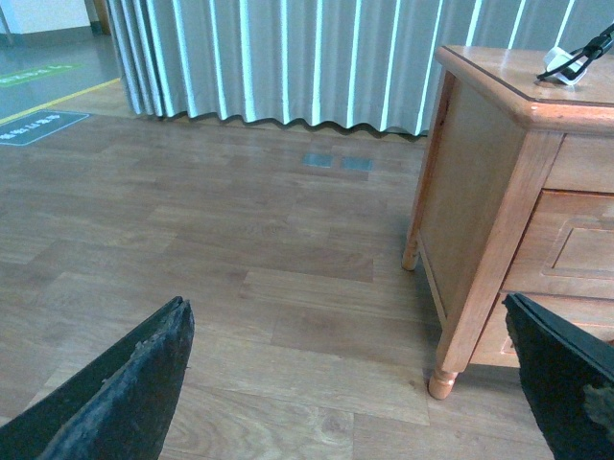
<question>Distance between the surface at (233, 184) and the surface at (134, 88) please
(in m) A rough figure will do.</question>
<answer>about 0.94m</answer>
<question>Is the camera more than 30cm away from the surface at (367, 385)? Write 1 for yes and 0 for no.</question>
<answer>1</answer>
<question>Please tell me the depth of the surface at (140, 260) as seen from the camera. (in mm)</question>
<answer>about 967mm</answer>
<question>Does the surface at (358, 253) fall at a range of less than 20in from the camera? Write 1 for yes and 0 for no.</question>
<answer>0</answer>
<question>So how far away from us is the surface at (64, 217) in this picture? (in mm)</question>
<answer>about 1118mm</answer>
